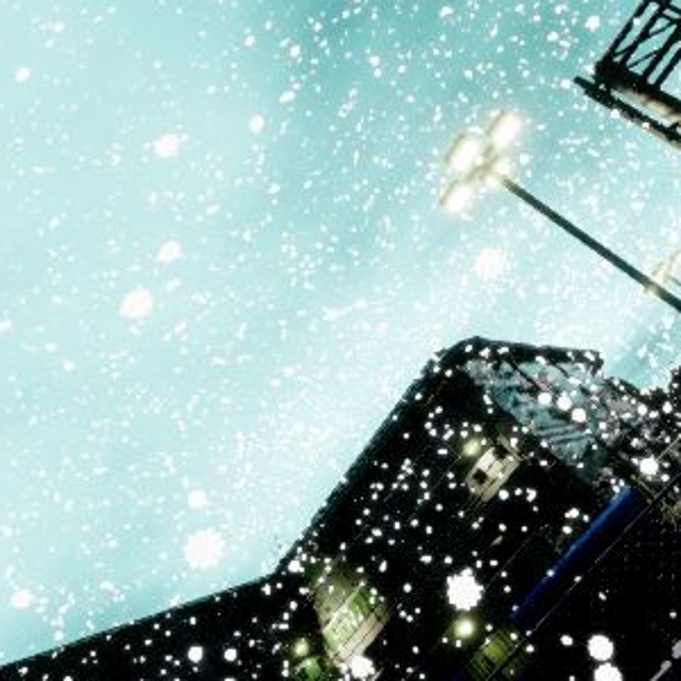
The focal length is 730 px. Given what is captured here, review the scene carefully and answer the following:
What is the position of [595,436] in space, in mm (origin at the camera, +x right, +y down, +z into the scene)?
(13650, 5082, 38575)

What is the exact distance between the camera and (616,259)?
14.3m

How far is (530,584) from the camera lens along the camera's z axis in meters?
24.3

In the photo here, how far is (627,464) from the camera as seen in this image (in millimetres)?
37617

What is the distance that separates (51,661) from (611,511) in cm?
2412

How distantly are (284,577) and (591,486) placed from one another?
58.6 ft

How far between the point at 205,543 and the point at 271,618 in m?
38.4

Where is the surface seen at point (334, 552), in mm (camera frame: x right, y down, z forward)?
(-236, 11083, 38440)

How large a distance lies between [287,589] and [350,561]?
457cm

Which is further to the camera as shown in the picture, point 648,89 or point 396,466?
point 396,466

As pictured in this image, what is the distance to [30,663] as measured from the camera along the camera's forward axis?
28.8 metres

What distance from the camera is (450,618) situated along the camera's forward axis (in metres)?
32.0

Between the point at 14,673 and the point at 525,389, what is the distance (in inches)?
1067

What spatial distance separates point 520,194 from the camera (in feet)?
51.0

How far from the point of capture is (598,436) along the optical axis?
38.5m

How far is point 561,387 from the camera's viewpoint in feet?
147

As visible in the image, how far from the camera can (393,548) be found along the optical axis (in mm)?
36430

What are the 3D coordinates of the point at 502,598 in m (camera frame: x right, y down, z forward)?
(5.55, 8.70, 24.79)

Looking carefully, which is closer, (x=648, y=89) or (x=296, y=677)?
(x=648, y=89)

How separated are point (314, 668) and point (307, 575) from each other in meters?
4.62
